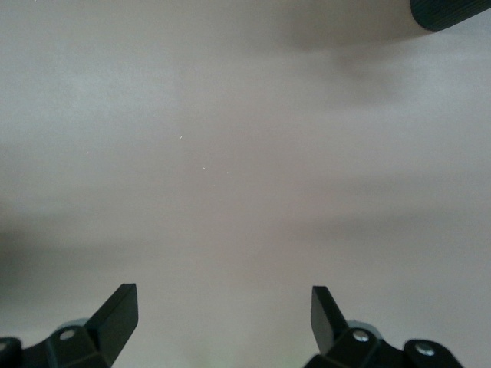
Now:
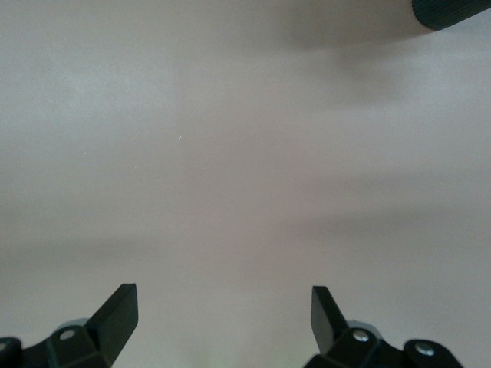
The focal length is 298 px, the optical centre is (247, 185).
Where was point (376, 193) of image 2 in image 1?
[376, 193]
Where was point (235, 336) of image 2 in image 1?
[235, 336]
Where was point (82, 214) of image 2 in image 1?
[83, 213]
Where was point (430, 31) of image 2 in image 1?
[429, 32]
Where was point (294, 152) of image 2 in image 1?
[294, 152]
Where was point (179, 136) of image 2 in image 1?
[181, 136]
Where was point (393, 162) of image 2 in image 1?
[393, 162]
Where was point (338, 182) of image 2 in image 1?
[338, 182]
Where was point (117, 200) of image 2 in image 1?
[118, 199]
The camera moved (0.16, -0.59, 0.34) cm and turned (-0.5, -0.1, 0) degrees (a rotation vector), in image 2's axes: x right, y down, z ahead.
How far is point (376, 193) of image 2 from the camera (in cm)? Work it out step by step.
Same point in image 1: (376, 193)
Lens distortion: small
Corrected for the turn = (376, 193) rotated by (0.5, 0.1, 0) degrees = (377, 190)
Disparity in y = 190 - 193 = -3 px, too small to triangulate
Depth by eye: about 55.3 cm
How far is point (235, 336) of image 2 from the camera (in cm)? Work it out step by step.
Same point in image 1: (235, 336)
Lens distortion: small
Corrected for the turn = (235, 336) rotated by (0.5, 0.1, 0) degrees = (236, 333)
Disparity in y = 333 - 336 = -3 px, too small to triangulate
Depth by eye: about 61.8 cm
